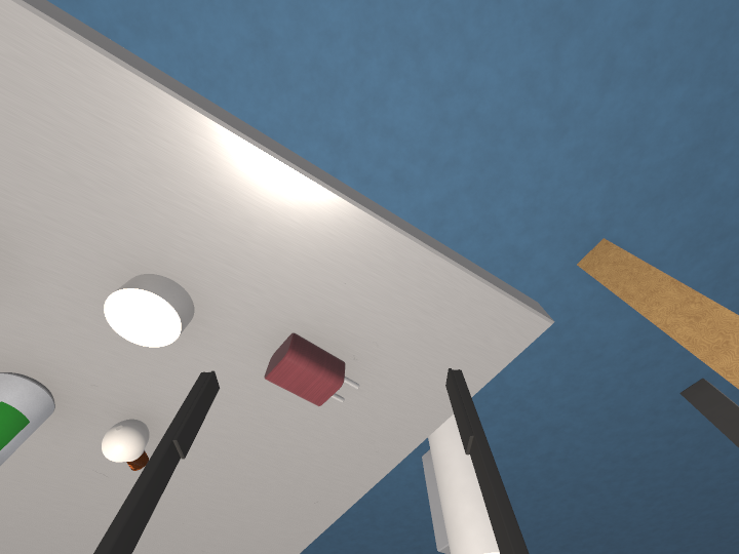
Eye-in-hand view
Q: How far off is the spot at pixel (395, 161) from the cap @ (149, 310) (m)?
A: 0.87 meters
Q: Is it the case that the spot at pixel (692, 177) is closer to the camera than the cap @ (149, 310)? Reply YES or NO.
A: NO
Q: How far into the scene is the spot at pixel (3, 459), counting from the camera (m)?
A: 0.22 meters
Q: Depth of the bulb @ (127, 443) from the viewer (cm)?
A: 25 centimeters
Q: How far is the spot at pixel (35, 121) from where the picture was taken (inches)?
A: 6 inches
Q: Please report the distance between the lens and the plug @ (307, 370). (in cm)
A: 22 centimeters
